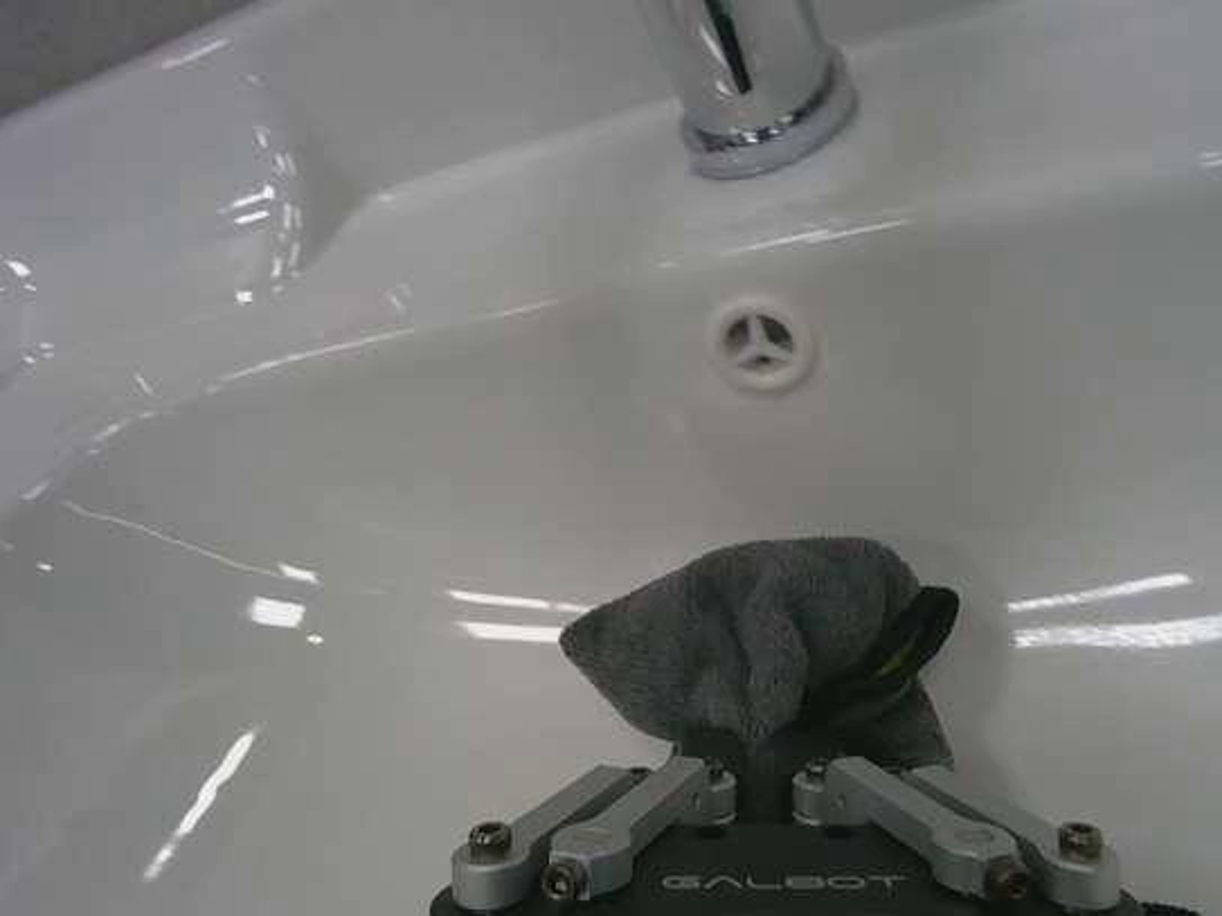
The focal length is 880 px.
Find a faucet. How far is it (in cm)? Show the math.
Pixel: (761, 84)
Edge pixels: (680, 94), (830, 45)
Apparent span = sqrt((830 - 680)^2 + (94 - 45)^2) = 158 px
Real span ≈ 4.1 cm
Depth = focal length * real span / apparent span = 880 * 4.1 / 158 = 22.8 cm
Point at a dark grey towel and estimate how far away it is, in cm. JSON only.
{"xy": [788, 635], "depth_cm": 19.7}
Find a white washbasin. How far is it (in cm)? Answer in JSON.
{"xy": [1108, 259], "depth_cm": 18.9}
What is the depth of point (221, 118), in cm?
32.2
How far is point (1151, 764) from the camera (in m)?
0.22
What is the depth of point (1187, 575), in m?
0.22
